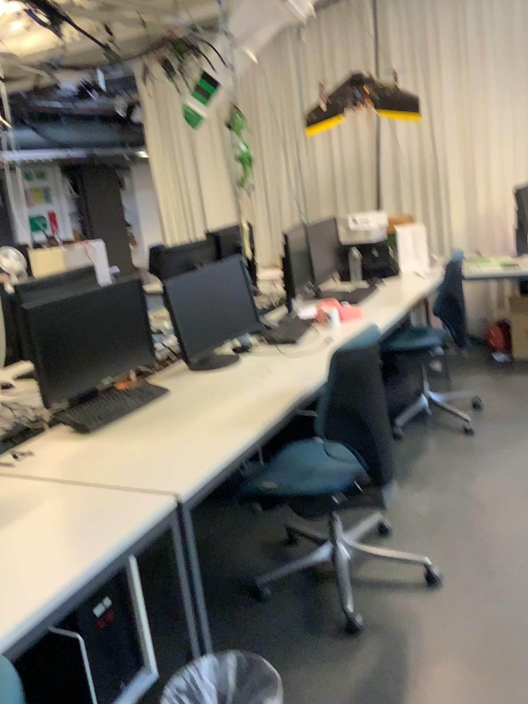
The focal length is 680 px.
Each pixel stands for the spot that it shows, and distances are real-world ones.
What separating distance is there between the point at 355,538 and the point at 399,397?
1013 millimetres

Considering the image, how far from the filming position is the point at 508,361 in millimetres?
4870

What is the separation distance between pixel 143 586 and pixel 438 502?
5.08ft

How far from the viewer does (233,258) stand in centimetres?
333

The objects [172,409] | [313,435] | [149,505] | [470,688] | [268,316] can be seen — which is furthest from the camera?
[268,316]

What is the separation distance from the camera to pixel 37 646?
184 centimetres

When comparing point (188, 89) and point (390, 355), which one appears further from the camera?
point (390, 355)

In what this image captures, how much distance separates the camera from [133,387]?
2900 millimetres

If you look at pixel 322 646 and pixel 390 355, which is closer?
pixel 322 646

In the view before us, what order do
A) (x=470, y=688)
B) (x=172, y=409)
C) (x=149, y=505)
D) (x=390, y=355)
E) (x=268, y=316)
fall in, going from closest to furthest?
(x=149, y=505) < (x=470, y=688) < (x=172, y=409) < (x=390, y=355) < (x=268, y=316)

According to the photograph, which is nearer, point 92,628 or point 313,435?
point 92,628

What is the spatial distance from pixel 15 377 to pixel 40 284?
1.17 feet

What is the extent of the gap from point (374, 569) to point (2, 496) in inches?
56.3

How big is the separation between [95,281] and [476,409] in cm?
244

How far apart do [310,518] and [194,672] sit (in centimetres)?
105

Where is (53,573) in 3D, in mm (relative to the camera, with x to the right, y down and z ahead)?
(-471, 495, 1550)

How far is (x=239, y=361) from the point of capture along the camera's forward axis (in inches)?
123

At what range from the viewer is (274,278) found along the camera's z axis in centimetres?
383

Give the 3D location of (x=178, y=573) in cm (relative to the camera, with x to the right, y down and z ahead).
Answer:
(-24, 61, 192)

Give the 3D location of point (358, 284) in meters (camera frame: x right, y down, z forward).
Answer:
(0.61, -0.44, 4.41)

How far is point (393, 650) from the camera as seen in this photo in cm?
223

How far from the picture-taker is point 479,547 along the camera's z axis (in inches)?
108

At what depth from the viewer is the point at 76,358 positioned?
2.48 meters
